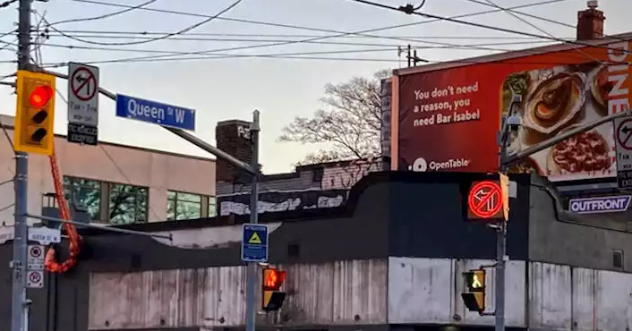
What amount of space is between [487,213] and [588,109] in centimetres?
1265

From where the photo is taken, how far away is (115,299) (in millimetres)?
30915

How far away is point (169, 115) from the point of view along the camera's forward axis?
2211 centimetres

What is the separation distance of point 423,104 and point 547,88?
12.6ft

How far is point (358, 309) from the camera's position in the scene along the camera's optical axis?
27.0 m

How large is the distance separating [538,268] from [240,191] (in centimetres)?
2314

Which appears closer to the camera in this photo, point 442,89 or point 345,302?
point 345,302

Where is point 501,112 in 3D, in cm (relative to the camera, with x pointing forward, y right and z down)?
(3653, 492, -141)

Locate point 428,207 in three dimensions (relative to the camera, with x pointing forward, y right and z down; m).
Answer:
(27.17, 2.22, 0.82)

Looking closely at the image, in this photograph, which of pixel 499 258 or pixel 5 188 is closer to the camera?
pixel 499 258

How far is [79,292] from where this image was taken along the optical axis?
31628 mm

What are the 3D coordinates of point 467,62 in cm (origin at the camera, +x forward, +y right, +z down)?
(3751, 412, -280)

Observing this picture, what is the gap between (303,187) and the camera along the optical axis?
48.0 metres

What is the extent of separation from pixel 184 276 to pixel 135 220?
29.5 meters

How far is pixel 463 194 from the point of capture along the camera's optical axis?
2335cm

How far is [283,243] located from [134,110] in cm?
756

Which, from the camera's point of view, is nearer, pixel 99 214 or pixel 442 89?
pixel 442 89

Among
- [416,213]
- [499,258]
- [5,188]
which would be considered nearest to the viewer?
[499,258]

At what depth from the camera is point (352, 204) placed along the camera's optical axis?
90.2ft

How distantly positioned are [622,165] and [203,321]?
10.1 meters

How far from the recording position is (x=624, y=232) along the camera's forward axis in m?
30.1

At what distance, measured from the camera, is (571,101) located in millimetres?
35304

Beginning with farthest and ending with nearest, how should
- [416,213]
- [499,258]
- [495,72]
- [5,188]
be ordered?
[5,188], [495,72], [416,213], [499,258]
